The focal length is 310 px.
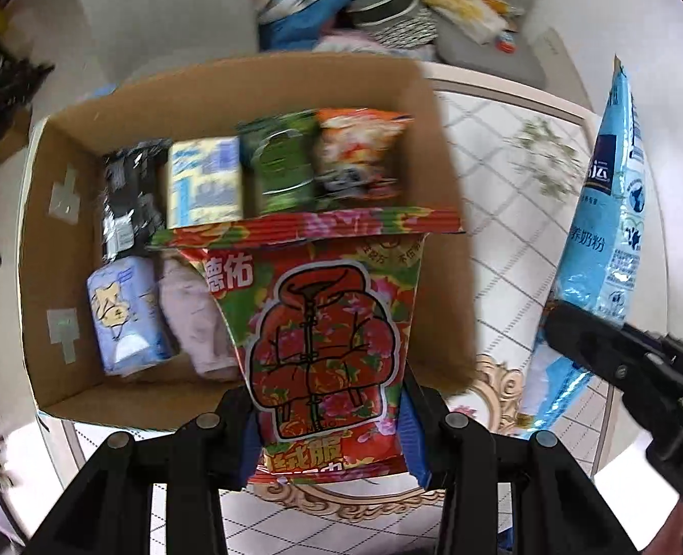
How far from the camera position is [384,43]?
0.700 m

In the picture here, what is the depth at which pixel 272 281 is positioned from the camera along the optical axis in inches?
3.33

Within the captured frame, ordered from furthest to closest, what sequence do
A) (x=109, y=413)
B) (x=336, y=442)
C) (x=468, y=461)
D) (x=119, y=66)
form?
(x=119, y=66) > (x=109, y=413) > (x=336, y=442) > (x=468, y=461)

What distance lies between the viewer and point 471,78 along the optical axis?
1.082 feet

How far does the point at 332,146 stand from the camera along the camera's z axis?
25.6 centimetres

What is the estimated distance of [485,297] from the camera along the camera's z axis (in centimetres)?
31.7

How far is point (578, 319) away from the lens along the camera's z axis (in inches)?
3.87

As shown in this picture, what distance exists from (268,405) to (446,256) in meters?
0.176

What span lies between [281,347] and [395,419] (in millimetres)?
47

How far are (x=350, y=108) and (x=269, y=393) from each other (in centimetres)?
26.0

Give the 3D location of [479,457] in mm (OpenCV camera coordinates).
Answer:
(35, 44, 62)

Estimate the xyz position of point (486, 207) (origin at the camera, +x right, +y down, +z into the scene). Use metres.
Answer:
(0.166, -0.080, 0.322)

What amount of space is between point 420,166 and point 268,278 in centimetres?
20.4

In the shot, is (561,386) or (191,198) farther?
(191,198)

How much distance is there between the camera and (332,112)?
0.255 metres

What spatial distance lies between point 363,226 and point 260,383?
0.056 meters

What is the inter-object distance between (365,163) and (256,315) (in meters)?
0.197

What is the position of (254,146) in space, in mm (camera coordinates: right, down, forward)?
(-74, -112, 243)

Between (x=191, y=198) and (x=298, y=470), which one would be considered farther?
(x=191, y=198)

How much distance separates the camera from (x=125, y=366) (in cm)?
21.7

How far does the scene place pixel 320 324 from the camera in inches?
3.49

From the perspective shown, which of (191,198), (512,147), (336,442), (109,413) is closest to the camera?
(336,442)

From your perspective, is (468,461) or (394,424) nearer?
(468,461)
